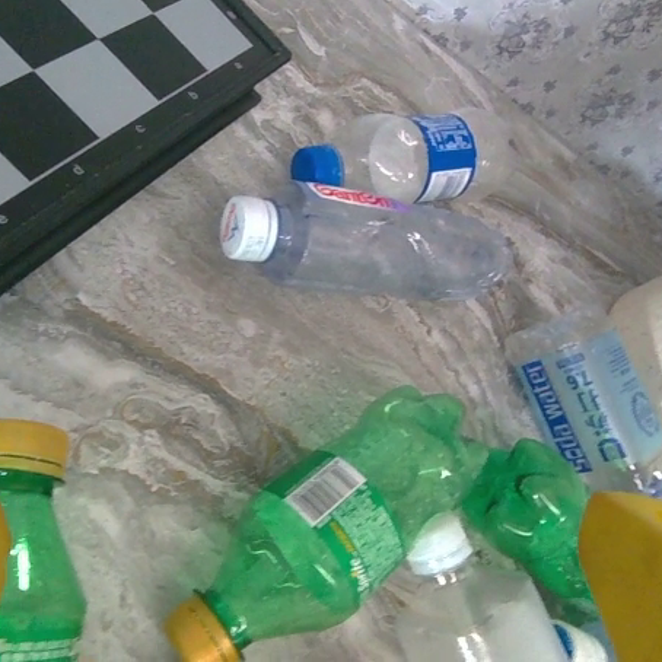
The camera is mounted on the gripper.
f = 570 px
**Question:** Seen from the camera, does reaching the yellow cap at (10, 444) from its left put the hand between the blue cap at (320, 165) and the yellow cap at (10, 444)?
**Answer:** no

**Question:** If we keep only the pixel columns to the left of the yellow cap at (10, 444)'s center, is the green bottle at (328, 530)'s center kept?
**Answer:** no

